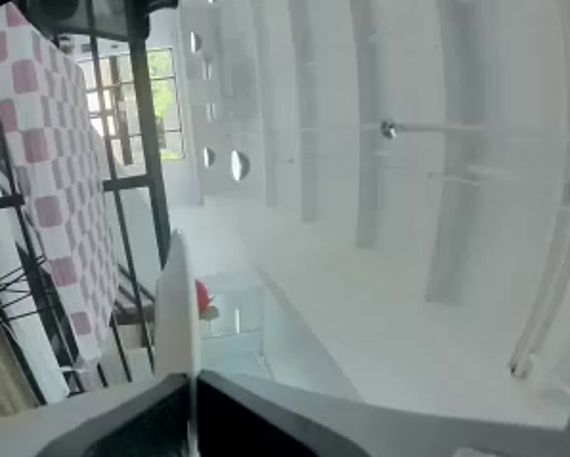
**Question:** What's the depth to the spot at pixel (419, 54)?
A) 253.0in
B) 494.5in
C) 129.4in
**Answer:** C) 129.4in

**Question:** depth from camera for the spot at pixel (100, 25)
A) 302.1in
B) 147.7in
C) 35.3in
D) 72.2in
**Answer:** C) 35.3in

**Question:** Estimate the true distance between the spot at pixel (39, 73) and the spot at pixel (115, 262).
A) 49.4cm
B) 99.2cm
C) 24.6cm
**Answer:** B) 99.2cm

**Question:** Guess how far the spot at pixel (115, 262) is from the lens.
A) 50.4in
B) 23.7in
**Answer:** A) 50.4in

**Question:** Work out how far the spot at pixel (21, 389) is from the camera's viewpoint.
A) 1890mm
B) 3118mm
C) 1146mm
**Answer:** C) 1146mm

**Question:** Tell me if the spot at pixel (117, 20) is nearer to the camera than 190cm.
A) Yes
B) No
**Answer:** A) Yes

